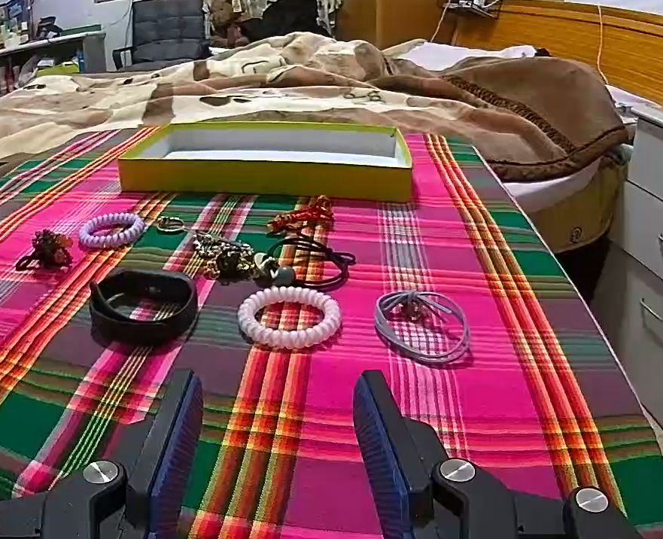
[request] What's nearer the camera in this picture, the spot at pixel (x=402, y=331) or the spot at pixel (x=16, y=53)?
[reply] The spot at pixel (x=402, y=331).
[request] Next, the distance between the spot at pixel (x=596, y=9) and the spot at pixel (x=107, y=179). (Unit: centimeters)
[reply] 160.6 centimeters.
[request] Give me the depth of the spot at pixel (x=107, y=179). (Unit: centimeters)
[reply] 45.5 centimeters.
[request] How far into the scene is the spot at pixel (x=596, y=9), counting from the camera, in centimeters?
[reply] 121.5 centimeters.
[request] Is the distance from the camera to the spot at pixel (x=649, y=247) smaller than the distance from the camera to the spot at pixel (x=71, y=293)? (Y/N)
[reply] N.
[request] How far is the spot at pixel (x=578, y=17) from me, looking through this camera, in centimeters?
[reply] 130.9 centimeters.
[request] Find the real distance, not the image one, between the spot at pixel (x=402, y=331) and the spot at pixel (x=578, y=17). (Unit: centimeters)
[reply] 164.9 centimeters.
